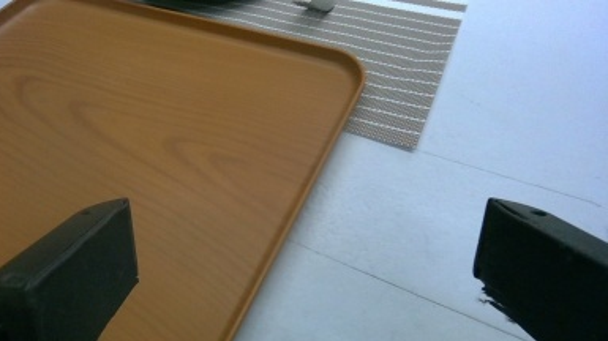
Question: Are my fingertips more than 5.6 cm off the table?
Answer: Yep

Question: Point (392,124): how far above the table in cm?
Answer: 0

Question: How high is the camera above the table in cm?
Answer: 19

